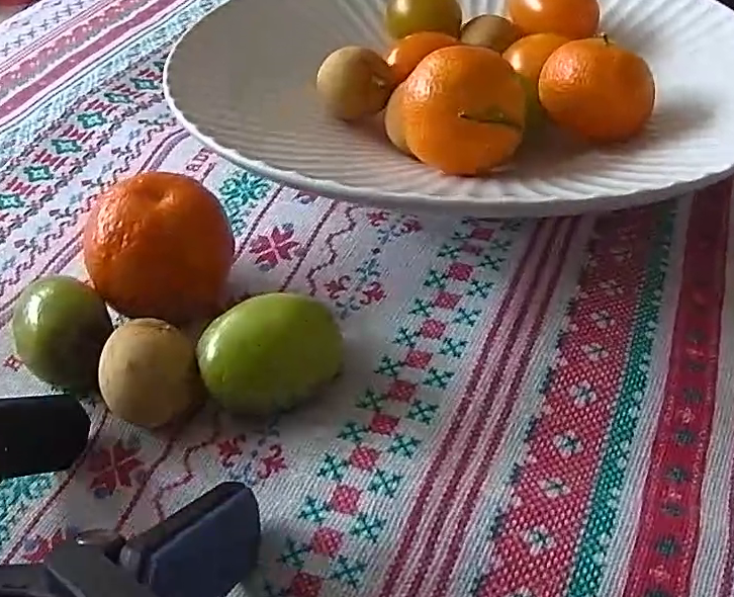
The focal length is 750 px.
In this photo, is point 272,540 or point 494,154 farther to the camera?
point 494,154

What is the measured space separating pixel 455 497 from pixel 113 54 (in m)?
0.299

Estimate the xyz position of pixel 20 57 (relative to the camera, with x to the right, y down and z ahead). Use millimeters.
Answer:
(-196, -131, 370)

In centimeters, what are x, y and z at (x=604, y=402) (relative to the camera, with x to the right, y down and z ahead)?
(5.7, 2.5, 17.5)

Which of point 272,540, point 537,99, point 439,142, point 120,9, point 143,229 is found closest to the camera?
point 272,540

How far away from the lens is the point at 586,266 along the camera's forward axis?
21.2cm

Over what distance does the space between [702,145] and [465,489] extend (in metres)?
0.121

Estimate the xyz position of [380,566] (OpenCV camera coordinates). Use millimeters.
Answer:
(2, 54, 146)

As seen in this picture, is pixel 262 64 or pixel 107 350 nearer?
pixel 107 350

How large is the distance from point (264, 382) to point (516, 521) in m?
0.062

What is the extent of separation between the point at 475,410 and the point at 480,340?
0.071 feet

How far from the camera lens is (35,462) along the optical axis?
0.151 meters

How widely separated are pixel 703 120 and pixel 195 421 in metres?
0.174

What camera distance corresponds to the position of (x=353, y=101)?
0.800 feet

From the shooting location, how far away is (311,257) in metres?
0.220

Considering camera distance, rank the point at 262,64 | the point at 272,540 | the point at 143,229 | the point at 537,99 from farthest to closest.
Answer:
the point at 262,64 > the point at 537,99 > the point at 143,229 > the point at 272,540

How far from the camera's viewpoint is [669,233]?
22.5cm

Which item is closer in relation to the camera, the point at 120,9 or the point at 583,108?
the point at 583,108

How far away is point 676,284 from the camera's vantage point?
0.683ft

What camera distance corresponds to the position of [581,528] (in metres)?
0.149

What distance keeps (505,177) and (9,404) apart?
0.471 ft

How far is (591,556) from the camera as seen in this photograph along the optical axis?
0.144 metres

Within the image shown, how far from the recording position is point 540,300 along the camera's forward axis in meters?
0.200
